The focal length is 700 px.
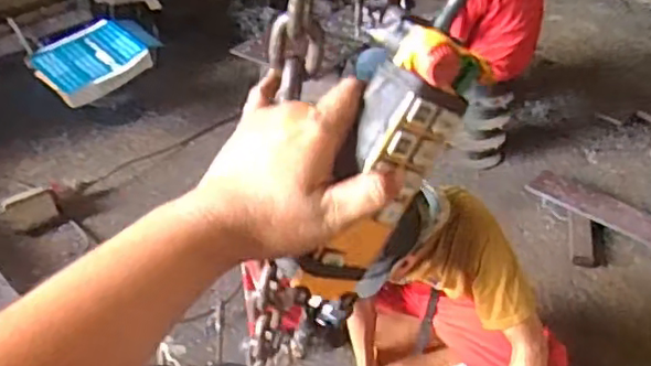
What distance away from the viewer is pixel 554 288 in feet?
8.348

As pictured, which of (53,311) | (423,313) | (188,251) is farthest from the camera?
(423,313)

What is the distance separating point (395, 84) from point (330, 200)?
79mm

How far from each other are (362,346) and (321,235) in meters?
1.448

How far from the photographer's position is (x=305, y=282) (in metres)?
0.442

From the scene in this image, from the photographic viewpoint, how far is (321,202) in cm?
40.0

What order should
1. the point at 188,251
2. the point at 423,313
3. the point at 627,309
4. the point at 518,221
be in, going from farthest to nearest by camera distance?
the point at 518,221 > the point at 627,309 > the point at 423,313 > the point at 188,251

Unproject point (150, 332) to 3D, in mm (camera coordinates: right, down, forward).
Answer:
(-92, 79, 376)

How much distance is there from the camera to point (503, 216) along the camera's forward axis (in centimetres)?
269.8

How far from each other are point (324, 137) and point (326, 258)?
3.11 inches

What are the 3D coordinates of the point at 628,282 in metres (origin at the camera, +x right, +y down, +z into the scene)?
(1.109, 0.365, 2.491)

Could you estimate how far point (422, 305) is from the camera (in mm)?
1811

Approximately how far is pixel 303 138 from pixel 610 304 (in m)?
2.336

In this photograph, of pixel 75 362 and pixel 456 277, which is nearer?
pixel 75 362

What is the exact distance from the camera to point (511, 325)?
1.444 m

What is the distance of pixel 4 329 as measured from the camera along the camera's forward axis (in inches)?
12.63

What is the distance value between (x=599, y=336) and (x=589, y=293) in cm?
15.8

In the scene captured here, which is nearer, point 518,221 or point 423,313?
point 423,313

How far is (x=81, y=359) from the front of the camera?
340 millimetres

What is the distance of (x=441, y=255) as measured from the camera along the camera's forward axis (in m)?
1.463

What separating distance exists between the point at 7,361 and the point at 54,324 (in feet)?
0.083

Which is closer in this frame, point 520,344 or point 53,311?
point 53,311

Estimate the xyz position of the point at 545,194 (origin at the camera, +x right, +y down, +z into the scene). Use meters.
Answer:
(0.915, 0.048, 2.851)
